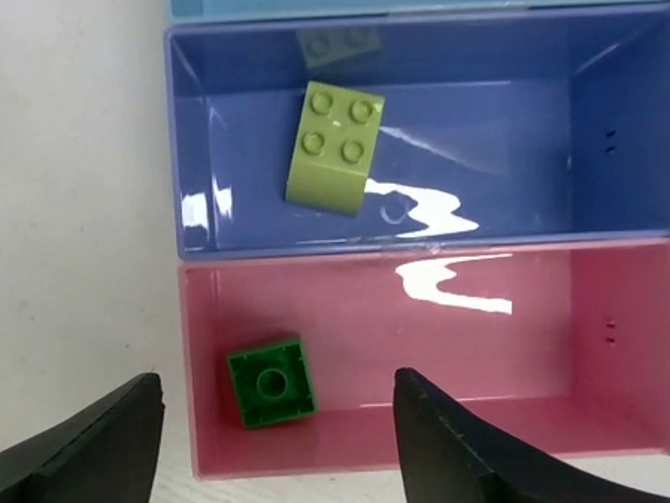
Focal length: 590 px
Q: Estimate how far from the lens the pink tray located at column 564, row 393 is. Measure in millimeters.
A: 266 mm
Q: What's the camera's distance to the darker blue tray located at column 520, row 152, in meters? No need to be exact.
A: 0.26 m
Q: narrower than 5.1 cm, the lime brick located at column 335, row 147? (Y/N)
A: Y
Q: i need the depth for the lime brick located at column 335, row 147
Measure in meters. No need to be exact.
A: 0.24 m
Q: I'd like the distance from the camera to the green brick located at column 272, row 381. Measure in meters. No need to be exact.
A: 0.25 m
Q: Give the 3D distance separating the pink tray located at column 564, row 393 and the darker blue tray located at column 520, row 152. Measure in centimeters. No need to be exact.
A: 11 cm
